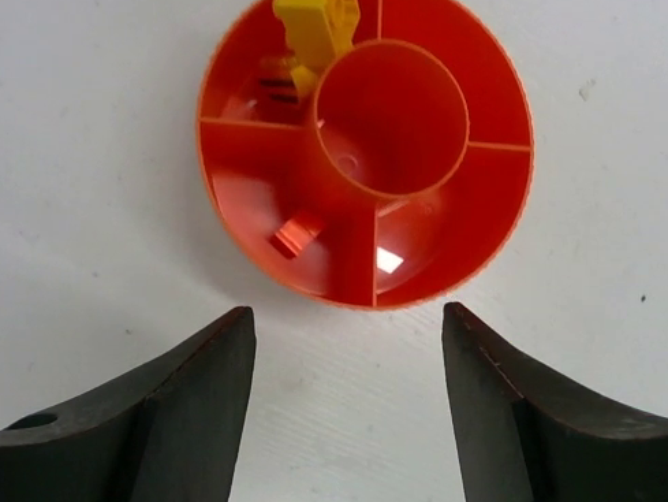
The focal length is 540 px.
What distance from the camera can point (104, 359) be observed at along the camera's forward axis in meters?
0.291

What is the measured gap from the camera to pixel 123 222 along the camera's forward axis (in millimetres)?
297

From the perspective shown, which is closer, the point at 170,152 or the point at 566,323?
the point at 170,152

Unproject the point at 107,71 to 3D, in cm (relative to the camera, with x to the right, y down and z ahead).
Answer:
(-12.4, -9.8, 30.1)

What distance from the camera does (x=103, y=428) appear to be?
71mm

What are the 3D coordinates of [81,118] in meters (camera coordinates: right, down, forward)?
(-0.136, -0.071, 0.297)

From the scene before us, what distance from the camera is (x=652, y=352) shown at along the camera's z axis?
13.95 inches

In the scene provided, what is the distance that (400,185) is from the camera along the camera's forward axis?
0.275 m

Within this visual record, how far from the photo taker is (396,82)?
0.230 m

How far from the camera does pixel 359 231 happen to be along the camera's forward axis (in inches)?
9.60

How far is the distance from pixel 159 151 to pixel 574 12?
0.290 m

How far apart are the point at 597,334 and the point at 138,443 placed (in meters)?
0.339

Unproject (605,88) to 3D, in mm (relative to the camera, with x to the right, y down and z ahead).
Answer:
(189, -113, 361)

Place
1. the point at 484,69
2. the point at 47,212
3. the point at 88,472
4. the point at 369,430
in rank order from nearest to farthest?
the point at 88,472 → the point at 484,69 → the point at 47,212 → the point at 369,430

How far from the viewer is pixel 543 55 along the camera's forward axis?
1.157ft

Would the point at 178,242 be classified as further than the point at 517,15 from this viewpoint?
No

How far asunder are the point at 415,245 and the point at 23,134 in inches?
8.59

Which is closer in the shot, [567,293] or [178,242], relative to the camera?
[178,242]

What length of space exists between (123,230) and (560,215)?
26.8 centimetres

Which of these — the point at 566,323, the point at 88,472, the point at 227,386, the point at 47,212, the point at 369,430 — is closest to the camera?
the point at 88,472

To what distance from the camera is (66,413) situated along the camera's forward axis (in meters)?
0.081

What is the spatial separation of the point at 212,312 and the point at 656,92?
338 millimetres

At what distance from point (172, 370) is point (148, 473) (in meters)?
0.023
